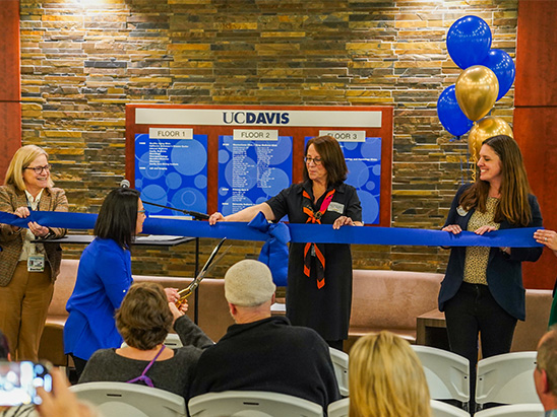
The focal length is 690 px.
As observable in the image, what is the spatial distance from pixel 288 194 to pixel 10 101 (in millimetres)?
3651

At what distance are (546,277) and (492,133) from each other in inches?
72.9

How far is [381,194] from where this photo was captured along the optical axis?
21.5 feet

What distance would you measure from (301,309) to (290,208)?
0.69 meters

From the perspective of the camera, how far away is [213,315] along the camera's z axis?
252 inches

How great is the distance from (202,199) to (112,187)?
953 millimetres

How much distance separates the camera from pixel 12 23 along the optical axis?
677 centimetres

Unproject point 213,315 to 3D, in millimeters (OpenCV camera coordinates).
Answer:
(-603, 996, 6405)

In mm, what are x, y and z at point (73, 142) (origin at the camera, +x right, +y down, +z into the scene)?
(-2060, -665, 6845)

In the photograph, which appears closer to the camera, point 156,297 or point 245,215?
point 156,297

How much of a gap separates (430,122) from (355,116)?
698mm

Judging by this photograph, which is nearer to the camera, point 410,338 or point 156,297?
point 156,297

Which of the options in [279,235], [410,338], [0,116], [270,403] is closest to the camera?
[270,403]

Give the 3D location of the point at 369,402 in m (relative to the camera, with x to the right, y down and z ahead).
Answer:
(0.27, 0.57, 2.03)

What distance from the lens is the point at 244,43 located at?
21.6 ft

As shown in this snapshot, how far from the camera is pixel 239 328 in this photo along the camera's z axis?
9.40 feet

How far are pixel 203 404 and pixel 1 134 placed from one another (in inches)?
203

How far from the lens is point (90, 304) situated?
3.73m

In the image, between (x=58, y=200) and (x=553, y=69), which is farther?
(x=553, y=69)

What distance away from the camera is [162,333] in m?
2.88

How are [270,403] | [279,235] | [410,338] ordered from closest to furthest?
[270,403] → [279,235] → [410,338]

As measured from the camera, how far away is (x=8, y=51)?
6.79 metres

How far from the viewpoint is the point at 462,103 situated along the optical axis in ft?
17.2
